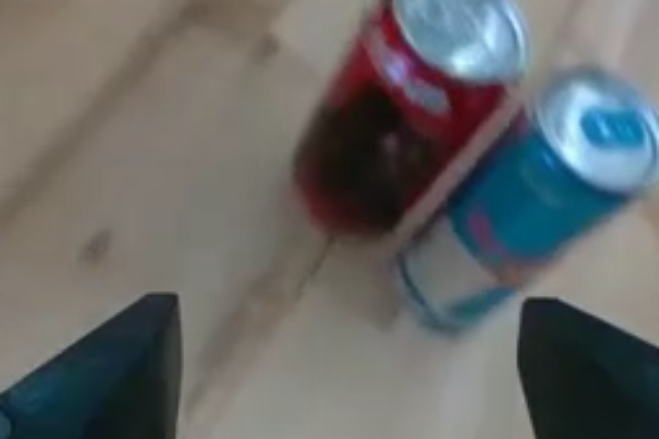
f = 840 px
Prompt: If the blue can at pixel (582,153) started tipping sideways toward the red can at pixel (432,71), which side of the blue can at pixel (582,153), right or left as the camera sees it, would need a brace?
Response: left

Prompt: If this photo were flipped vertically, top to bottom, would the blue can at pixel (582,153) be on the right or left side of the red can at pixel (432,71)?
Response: right

